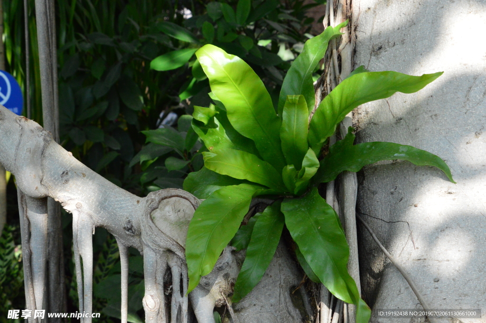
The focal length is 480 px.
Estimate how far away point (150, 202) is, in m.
1.145
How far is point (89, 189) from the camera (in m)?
1.185
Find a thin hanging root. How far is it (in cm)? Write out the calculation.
Location: (25, 252)
Edge pixels: (18, 188), (32, 321)
Size in pixels = sqrt((32 - 18)^2 + (321 - 188)^2) = 134 px
Real size: about 35.2 cm
Distance = focal length * real size / size in pixels = 480 * 35.2 / 134 = 126.1 cm
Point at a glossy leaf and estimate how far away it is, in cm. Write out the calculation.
Location: (371, 156)
Edge pixels: (321, 161), (439, 157)
Size in pixels = sqrt((439 - 321)^2 + (161 - 157)^2) = 118 px
Real size: about 27.2 cm
Distance = focal length * real size / size in pixels = 480 * 27.2 / 118 = 110.6 cm
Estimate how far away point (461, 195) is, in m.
1.037
